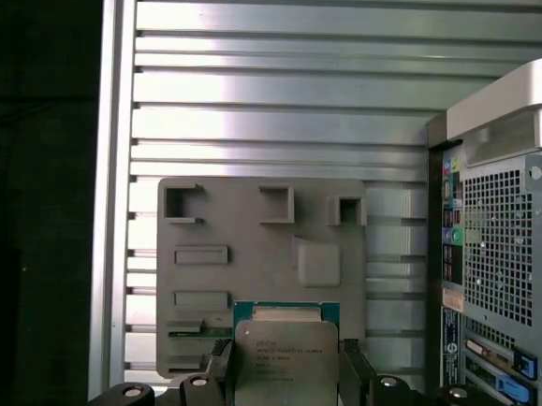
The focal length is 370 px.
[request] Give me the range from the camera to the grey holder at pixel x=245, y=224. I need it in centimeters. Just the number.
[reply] 38.7
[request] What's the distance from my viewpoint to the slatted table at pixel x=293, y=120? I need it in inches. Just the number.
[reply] 15.8
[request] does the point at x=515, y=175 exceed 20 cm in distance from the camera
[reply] yes
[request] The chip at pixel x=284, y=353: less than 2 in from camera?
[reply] no
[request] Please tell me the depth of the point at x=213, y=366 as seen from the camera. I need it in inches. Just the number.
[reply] 4.9
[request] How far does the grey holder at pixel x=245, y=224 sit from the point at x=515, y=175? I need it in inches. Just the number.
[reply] 9.4
